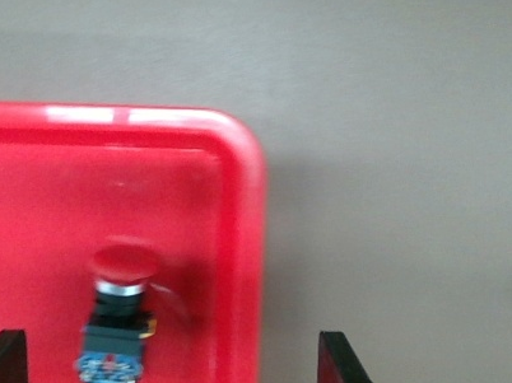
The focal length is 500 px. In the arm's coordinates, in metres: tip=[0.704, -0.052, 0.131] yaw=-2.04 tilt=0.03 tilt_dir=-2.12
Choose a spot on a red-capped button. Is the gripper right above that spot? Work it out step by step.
Red-capped button: pixel (122, 265)
Where the gripper would land: (182, 238)
Gap right in the image ≈ -0.035 m
Gap up in the image ≈ -0.011 m
Image right, in the arm's axes = (cos(yaw), sin(yaw)) = (cos(-2.04), sin(-2.04)) = (-0.452, -0.892)
Image up, in the arm's axes = (-sin(yaw), cos(yaw)) = (0.892, -0.452)
Move = gap right × image right + gap up × image up = -0.035 × (-0.452, -0.892) + (-0.011) × (0.892, -0.452) = (0.006, 0.036) m
New position = tip + move = (0.704, -0.052) + (0.006, 0.036) = (0.710, -0.016) m
Length of the move = √(0.006² + 0.036²) = 0.036 m
Lined up (within 0.02 m)? 0.036 ≥ 0.02, so no
